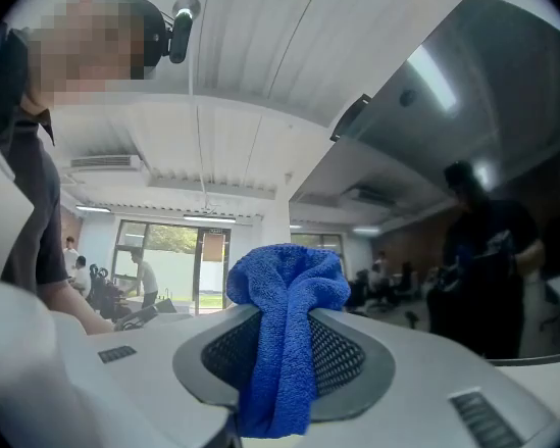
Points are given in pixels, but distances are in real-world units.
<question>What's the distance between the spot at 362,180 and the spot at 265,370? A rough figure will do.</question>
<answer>Roughly 0.48 m.</answer>
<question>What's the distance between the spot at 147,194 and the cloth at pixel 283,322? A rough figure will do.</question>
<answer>Roughly 3.81 m.</answer>
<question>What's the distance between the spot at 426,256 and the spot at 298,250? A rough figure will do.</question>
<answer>Roughly 0.30 m.</answer>
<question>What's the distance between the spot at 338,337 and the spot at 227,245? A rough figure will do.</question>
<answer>Roughly 4.12 m.</answer>
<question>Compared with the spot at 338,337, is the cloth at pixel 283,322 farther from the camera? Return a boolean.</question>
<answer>True</answer>
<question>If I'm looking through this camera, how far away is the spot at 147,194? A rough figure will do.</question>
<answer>Roughly 2.64 m.</answer>
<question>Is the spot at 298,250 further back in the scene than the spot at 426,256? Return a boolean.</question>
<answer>False</answer>
